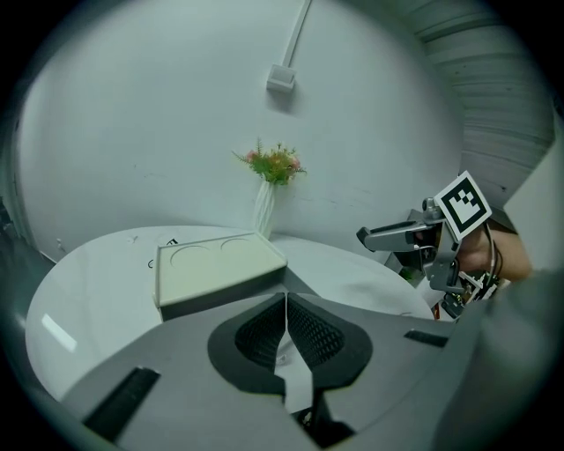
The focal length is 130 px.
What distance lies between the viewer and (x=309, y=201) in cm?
53.8

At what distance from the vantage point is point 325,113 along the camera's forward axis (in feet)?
1.309

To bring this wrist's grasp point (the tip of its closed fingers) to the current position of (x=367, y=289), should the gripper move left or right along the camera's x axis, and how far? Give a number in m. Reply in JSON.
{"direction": "right", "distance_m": 0.244}

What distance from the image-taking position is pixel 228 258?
0.254 meters

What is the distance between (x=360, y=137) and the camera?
462mm

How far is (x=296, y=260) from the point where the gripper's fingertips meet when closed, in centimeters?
31.9

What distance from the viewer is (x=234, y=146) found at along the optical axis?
15.57 inches

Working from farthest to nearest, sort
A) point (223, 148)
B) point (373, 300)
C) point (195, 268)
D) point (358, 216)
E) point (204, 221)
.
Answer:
1. point (358, 216)
2. point (204, 221)
3. point (223, 148)
4. point (373, 300)
5. point (195, 268)

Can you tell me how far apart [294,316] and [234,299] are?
19.0 centimetres

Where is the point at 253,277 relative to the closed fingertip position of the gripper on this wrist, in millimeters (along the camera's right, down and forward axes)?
(-66, 38, 122)

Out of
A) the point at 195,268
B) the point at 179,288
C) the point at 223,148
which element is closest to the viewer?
the point at 179,288

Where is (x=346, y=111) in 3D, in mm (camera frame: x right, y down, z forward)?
(248, -466, 405)

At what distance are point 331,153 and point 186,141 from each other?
0.538 metres

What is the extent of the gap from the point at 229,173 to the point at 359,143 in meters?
0.542

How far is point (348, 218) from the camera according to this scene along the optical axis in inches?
24.11

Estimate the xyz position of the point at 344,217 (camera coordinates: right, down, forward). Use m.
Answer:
(0.283, -0.048, 0.605)

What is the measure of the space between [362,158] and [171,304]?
0.747 m

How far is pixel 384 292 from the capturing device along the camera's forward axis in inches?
13.45

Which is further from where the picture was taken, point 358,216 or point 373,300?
point 358,216

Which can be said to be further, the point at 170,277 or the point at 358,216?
the point at 358,216

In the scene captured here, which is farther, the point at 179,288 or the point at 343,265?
the point at 343,265

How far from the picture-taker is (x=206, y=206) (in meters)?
0.457

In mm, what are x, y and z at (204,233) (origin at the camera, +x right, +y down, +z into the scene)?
(-290, 24, 433)

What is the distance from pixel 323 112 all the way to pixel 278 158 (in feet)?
0.962

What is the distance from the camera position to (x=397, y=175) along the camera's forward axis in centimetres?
57.6

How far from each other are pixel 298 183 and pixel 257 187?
6.11 inches

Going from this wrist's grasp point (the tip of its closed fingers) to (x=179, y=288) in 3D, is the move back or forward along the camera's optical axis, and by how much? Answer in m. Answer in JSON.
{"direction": "forward", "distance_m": 0.050}
